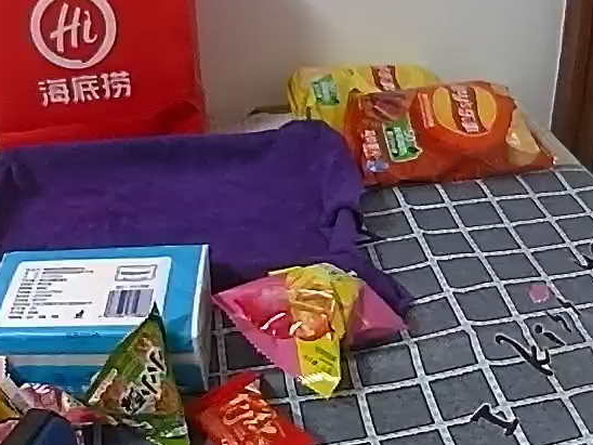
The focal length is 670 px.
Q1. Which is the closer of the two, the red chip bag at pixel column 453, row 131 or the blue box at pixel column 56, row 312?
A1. the blue box

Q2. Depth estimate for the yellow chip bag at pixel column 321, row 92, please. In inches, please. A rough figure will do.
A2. about 27 inches

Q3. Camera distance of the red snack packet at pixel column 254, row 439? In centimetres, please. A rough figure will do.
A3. about 37 centimetres

